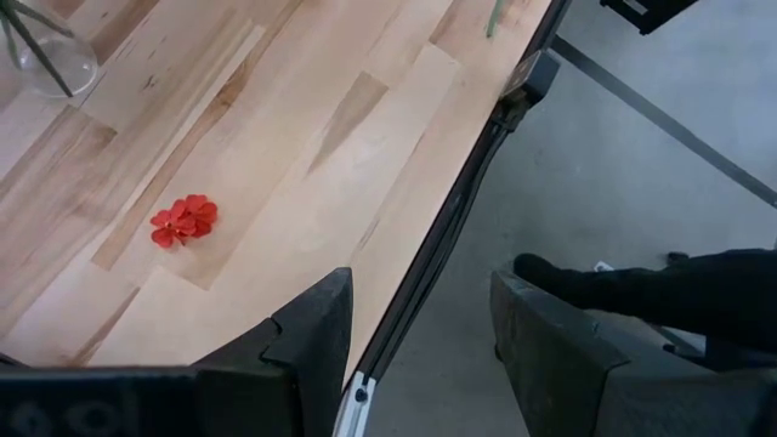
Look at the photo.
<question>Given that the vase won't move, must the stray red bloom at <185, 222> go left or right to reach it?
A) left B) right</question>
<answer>A</answer>
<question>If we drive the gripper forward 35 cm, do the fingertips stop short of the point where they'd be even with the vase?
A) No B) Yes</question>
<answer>A</answer>
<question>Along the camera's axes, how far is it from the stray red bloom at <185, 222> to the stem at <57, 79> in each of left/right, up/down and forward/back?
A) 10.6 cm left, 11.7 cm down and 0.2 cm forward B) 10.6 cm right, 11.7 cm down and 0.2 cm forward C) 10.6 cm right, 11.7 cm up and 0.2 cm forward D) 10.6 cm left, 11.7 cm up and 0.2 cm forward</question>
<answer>D</answer>
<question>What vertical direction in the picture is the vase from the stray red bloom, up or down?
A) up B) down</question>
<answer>A</answer>
